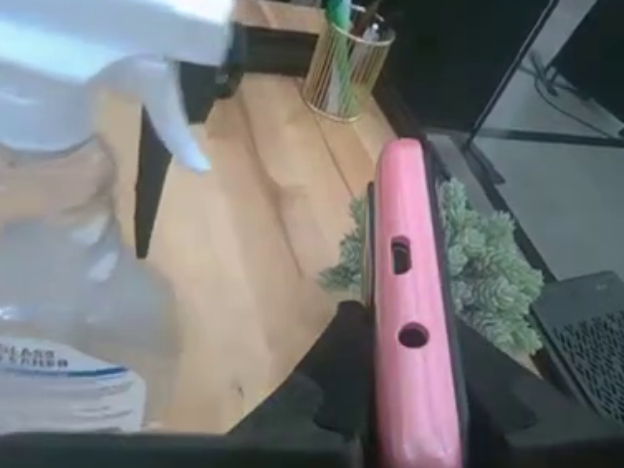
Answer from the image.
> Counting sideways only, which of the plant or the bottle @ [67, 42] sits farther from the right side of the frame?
the bottle
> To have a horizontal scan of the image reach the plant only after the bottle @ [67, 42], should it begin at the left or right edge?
left
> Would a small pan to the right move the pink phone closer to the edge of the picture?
no
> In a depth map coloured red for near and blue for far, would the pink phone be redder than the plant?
yes
